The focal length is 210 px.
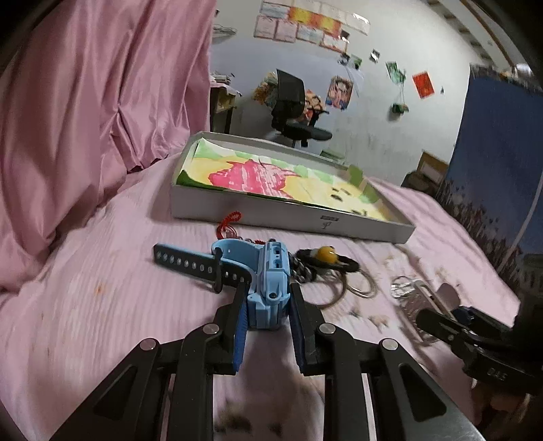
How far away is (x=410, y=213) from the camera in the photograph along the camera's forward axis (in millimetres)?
422

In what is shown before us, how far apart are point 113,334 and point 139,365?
0.055 metres

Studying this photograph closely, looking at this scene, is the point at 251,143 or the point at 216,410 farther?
the point at 251,143

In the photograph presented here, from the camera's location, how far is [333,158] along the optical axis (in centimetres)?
190.5

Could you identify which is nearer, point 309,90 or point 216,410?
point 216,410

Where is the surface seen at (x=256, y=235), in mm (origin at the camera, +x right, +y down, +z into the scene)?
(-11, -1, 196)

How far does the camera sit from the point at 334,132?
1.967 m

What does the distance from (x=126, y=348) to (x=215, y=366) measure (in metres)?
0.060

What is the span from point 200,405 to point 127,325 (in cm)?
7.9

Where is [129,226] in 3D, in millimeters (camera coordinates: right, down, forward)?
(-125, -9, 157)

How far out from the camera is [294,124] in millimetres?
1575

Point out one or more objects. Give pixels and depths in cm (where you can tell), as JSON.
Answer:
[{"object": "beaded cord", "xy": [325, 259]}, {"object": "blue watch", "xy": [267, 281], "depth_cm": 10.0}]

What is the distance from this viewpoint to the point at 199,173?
10.63 inches

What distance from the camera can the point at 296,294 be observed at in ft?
0.318

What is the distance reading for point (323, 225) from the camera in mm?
222

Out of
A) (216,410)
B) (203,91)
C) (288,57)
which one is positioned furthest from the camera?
(288,57)

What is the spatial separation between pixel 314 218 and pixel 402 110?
8.177 ft

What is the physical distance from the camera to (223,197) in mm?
180
